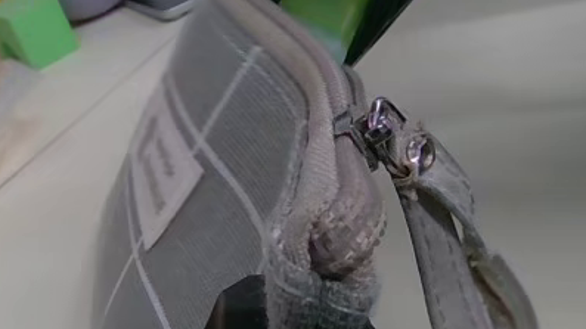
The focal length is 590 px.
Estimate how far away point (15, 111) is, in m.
0.44
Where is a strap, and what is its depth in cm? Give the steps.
Pixel: (483, 320)
Edge pixels: (424, 288), (504, 262)
Span in the image = √((504 − 424)² + (288 − 262)²) = 84 px
Actual span ≈ 1.6 cm
Distance = focal length × actual span / span in the image = 590 × 1.6 / 84 = 11.2 cm
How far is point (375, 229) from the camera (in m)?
0.07
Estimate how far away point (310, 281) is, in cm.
6.3
